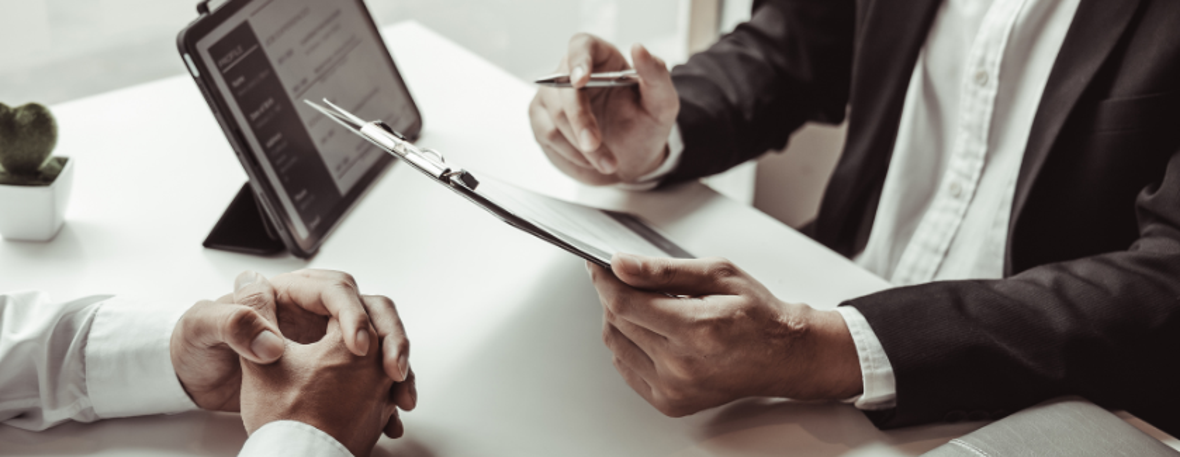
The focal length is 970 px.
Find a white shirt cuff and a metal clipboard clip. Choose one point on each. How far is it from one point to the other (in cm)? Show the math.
White shirt cuff: pixel (134, 360), depth ≈ 65.1 cm
Metal clipboard clip: pixel (398, 145), depth ≈ 61.5 cm
Gap across the image ≈ 23.3 cm
Depth gap = 65.1 - 61.5 = 3.6 cm
Straight-line distance = sqrt(gap across the image^2 + depth gap^2) = sqrt(23.3^2 + 3.6^2) = 23.6 cm
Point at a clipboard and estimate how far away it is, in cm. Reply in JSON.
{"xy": [521, 203], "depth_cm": 66.8}
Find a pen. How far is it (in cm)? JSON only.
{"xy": [594, 79], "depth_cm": 82.3}
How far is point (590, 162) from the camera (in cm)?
87.9
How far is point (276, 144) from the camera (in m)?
0.786
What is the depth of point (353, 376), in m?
0.615
